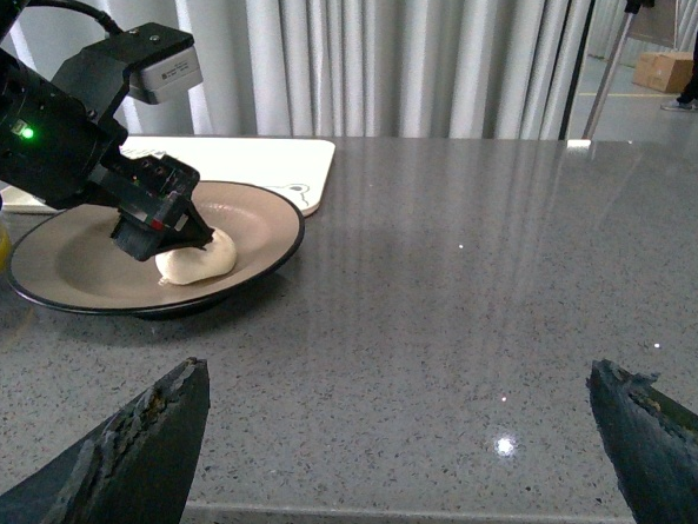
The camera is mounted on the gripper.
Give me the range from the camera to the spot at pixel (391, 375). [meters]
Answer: ~0.307 m
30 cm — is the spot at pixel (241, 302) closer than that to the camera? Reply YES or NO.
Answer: NO
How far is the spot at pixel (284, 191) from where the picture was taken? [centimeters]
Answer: ~57.7 cm
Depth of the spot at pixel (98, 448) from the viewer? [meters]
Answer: ~0.070 m
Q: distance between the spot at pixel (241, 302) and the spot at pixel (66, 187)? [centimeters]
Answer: ~15.4 cm
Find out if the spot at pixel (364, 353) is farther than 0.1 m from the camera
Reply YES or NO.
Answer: YES
